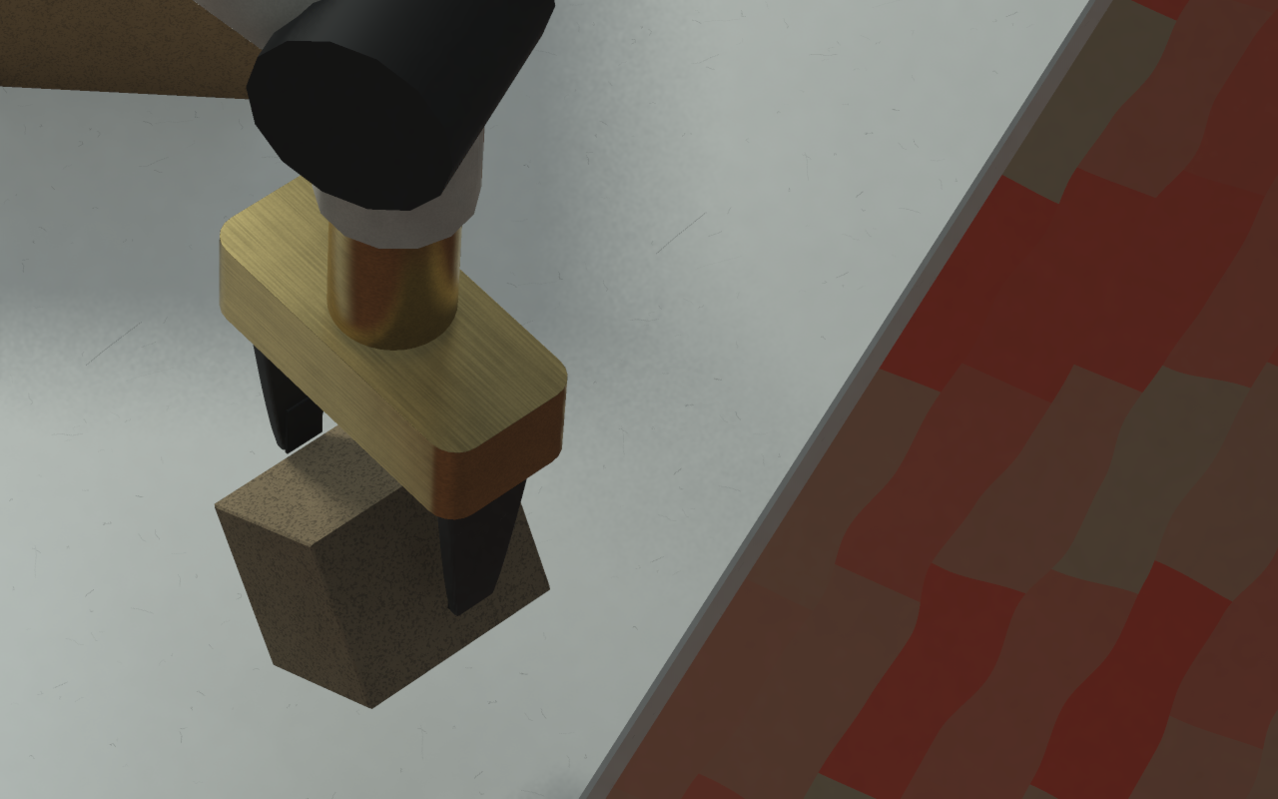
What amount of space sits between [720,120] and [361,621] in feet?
1.340

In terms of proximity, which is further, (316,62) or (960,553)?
(960,553)

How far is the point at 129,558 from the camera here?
219.1 centimetres

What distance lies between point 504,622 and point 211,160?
26.1 cm

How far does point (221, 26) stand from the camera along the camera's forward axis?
231.2 cm

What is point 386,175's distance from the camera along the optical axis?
1843mm

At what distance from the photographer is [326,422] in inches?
88.25

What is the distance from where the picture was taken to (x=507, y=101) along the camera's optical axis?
235.8cm

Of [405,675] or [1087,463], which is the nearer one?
[405,675]

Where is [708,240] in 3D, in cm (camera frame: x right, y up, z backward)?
(2.9, 6.5, -231.9)

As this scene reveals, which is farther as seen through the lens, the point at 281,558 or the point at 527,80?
the point at 527,80

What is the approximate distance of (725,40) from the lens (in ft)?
7.843

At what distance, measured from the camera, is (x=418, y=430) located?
1927 mm

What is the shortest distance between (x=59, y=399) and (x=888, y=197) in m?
0.360

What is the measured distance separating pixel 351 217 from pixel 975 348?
157.9 cm

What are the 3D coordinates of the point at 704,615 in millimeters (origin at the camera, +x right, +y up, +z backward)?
(26, -84, -2203)

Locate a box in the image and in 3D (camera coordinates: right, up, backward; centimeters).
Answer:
[357, 572], at (-10.1, -6.2, -202.4)

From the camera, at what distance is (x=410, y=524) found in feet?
6.672
